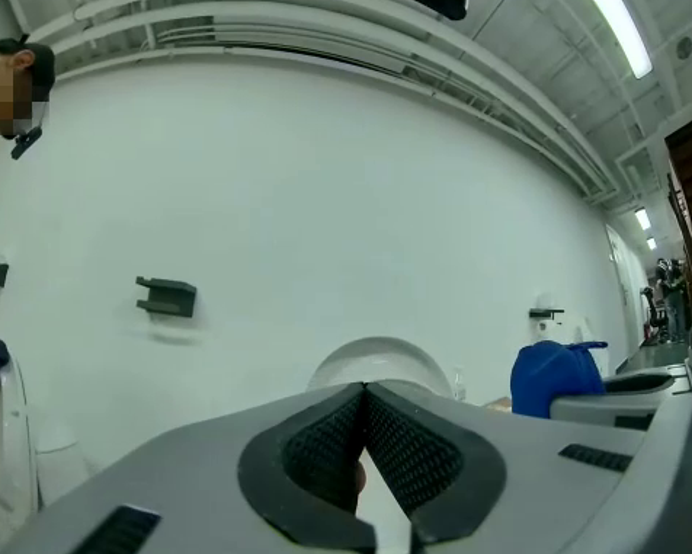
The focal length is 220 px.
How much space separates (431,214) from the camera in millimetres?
1067

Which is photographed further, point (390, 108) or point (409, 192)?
point (390, 108)

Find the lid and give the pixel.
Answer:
[384, 359]

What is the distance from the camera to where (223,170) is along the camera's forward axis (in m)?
0.86

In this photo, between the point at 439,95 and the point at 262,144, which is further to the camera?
the point at 439,95

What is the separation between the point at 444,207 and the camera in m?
1.12

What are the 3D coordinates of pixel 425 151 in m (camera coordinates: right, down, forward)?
(0.506, -0.818, 1.252)

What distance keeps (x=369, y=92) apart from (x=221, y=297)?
65.45 inches

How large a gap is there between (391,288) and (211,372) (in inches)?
28.41

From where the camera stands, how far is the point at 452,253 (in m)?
1.02

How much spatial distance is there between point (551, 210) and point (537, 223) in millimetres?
519

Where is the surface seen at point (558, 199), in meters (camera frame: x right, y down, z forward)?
(2.349, -0.867, 1.728)

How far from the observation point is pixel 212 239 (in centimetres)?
76.0

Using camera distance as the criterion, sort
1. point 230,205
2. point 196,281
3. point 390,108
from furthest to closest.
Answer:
point 390,108 → point 230,205 → point 196,281

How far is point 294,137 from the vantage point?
101.7cm

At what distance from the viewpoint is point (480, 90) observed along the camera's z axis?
1179 millimetres

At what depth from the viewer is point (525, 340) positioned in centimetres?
98.5

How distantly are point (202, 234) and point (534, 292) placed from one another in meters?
1.81
